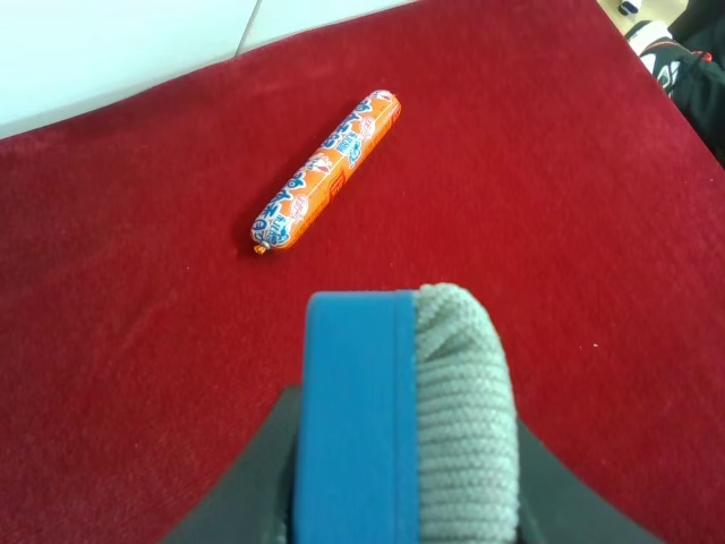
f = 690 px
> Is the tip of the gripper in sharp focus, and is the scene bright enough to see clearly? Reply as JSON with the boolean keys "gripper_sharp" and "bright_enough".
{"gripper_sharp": false, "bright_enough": true}
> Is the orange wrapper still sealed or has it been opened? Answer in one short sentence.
The orange wrapper looks sealed.
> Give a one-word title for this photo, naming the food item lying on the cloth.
Sausage
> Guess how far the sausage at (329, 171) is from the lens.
roughly 17.9 inches
